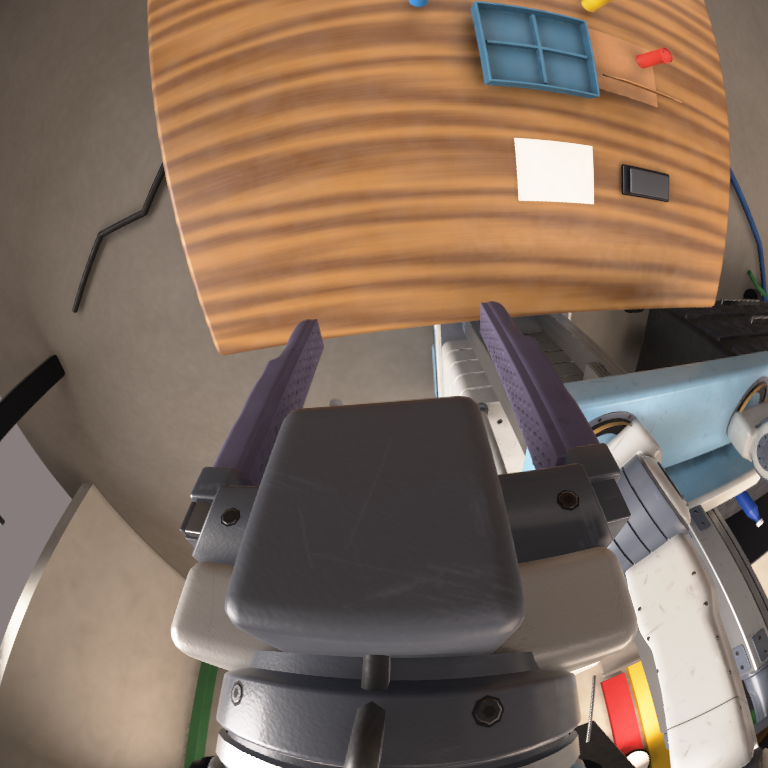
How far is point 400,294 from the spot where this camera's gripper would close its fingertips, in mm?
364

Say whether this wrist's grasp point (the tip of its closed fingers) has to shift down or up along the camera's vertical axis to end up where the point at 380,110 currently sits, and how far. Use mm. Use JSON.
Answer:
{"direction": "up", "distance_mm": 347}

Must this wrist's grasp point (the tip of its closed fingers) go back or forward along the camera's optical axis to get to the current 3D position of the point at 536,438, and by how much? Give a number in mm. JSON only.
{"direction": "back", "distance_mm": 74}

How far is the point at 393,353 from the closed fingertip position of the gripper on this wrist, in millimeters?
1332

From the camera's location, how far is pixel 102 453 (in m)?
1.872

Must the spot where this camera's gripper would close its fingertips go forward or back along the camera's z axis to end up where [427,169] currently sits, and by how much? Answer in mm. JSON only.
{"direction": "forward", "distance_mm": 242}

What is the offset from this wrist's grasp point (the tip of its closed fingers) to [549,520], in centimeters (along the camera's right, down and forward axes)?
(2.2, 5.4, -11.4)

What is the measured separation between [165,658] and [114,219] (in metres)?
3.972

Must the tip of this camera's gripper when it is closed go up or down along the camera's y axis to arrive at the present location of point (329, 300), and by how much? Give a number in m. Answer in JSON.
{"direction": "up", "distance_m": 0.102}

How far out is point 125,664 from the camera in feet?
5.415

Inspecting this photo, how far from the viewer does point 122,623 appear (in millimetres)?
1869

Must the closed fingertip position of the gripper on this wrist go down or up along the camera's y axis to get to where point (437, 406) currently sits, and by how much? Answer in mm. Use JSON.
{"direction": "down", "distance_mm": 33}

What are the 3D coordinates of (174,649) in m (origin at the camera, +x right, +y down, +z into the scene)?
(-2.300, 2.915, 2.367)

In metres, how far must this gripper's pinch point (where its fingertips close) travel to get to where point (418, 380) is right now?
1.416

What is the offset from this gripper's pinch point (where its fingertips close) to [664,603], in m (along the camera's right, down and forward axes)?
(0.232, 0.218, 0.007)

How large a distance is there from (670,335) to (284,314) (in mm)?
1452

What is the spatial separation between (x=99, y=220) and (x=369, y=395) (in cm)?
161.6

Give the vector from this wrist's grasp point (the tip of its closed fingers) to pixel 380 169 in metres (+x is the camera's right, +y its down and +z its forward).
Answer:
(-0.013, -0.271, 0.241)

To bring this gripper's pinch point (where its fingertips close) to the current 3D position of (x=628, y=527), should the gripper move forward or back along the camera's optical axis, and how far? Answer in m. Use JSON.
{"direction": "forward", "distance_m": 0.071}

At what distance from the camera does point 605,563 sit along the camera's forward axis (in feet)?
0.137
